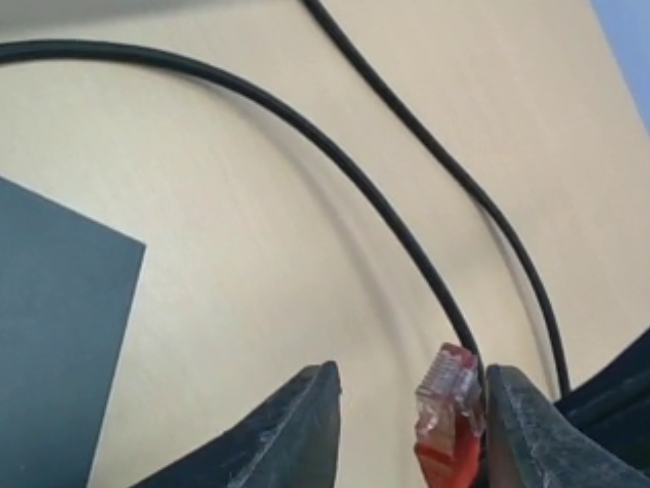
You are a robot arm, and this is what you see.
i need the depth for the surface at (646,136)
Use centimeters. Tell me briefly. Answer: Relative to the camera, the surface at (646,136) sits at a depth of 69.1 cm.
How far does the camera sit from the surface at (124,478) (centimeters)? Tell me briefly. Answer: From where the picture was taken, the surface at (124,478) is about 26.9 cm away.
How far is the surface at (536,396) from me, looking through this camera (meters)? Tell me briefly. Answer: Along the camera's viewing axis, the surface at (536,396) is 0.118 m out.
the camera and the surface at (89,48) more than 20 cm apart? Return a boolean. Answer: True
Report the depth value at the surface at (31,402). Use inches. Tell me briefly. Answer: The estimated depth of the surface at (31,402) from the camera is 9.2 in.
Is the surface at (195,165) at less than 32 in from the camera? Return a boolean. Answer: True
